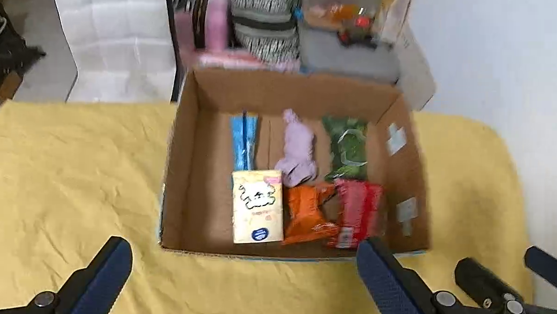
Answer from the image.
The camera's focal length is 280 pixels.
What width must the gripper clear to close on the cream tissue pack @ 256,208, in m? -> approx. 0.06 meters
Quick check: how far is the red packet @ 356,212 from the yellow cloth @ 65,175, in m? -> approx. 0.45 meters
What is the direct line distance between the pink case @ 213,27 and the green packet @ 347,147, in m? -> approx. 0.79 meters
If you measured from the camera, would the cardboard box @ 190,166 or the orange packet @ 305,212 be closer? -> the orange packet
